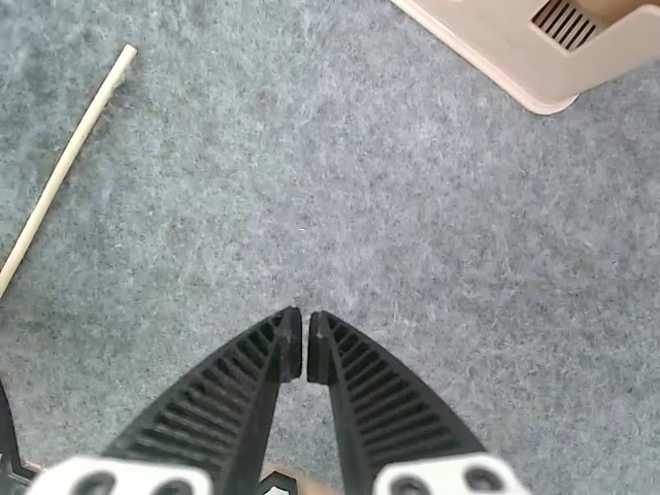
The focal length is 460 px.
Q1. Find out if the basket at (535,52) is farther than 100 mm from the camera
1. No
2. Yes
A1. 2. Yes

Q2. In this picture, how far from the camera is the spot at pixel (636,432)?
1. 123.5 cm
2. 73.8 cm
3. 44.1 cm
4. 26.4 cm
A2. 4. 26.4 cm

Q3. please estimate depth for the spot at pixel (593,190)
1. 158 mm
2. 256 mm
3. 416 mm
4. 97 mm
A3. 2. 256 mm

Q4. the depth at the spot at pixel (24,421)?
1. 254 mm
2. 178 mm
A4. 1. 254 mm

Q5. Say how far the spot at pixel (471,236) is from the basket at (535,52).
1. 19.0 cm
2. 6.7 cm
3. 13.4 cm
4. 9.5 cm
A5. 4. 9.5 cm

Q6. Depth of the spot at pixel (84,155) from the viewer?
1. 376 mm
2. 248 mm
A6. 2. 248 mm

